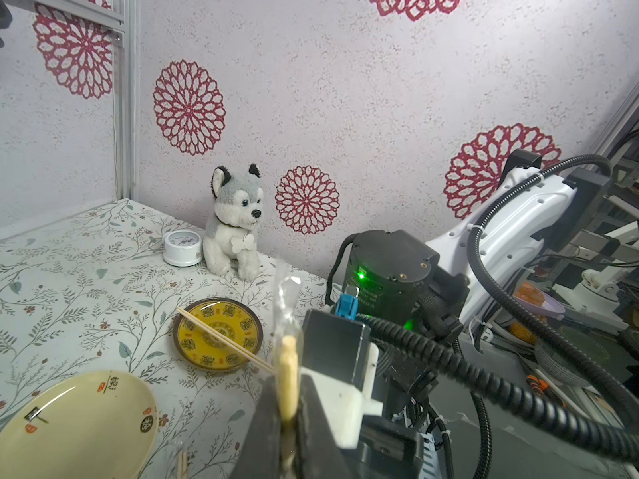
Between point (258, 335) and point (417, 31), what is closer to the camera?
point (258, 335)

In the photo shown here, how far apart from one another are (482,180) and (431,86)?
0.220 metres

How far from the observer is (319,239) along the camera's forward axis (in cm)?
74.5

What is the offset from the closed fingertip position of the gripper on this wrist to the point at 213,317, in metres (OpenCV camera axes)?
(-0.194, 0.089, 0.398)

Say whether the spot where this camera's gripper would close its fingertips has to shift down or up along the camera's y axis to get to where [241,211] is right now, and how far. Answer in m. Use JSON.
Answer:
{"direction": "up", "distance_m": 0.105}

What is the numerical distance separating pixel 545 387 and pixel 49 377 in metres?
0.895

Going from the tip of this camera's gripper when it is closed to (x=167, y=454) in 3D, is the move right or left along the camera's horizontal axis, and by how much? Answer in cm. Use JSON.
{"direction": "left", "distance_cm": 16.8}

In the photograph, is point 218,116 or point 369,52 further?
point 218,116

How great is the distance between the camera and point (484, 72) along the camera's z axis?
55.3cm

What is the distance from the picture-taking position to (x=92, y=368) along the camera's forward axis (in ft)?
1.137

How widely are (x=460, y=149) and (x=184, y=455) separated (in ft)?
2.273

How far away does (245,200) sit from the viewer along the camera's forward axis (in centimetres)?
54.9

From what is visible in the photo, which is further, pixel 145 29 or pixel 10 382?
pixel 145 29

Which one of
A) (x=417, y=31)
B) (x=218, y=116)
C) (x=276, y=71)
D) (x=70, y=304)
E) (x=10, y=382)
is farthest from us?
(x=218, y=116)

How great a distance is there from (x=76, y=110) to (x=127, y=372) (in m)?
0.597

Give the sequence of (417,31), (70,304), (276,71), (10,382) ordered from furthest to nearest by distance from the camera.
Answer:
(276,71), (417,31), (70,304), (10,382)

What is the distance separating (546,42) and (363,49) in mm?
324

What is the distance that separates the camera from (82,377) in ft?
1.057

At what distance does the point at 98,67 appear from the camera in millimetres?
604

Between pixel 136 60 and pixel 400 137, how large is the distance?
706 millimetres

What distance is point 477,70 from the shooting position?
0.554m

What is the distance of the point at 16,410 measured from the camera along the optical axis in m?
0.280

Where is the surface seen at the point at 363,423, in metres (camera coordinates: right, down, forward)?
(0.026, 0.104, 0.166)

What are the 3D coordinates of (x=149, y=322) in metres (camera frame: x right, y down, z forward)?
(-0.292, 0.133, 0.434)

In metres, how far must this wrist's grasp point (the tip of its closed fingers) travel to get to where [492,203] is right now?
0.278

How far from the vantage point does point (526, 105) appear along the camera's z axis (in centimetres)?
56.1

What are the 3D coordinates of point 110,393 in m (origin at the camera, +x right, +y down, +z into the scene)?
(-0.268, 0.185, 0.321)
